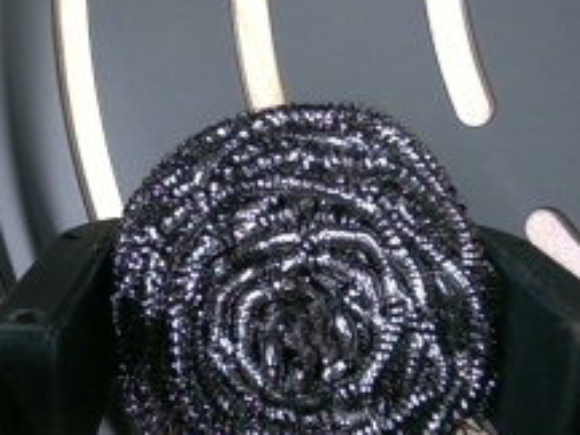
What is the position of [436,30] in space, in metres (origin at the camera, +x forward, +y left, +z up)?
(0.123, -0.029, 0.038)

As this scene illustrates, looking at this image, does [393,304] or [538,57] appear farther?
[538,57]

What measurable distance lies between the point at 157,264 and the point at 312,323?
2.1 cm

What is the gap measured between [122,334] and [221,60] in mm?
69

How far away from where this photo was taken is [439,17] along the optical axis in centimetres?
12.3

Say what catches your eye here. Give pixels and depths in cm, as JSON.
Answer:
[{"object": "steel-wool scourer", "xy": [299, 315], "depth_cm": 7.1}]

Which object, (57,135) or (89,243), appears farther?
(57,135)

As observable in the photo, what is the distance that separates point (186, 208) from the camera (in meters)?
0.075

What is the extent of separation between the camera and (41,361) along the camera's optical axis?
6.3 centimetres

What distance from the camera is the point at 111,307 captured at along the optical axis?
8.4 cm

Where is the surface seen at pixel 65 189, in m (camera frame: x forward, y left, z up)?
(0.124, 0.050, 0.006)

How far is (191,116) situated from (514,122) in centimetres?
6.6

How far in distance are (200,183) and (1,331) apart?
3.0 centimetres

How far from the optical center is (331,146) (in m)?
0.076

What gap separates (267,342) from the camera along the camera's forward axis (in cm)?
7.0

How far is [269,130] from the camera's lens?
7.7 centimetres

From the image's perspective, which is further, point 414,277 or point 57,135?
point 57,135

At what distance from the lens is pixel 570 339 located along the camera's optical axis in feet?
0.228
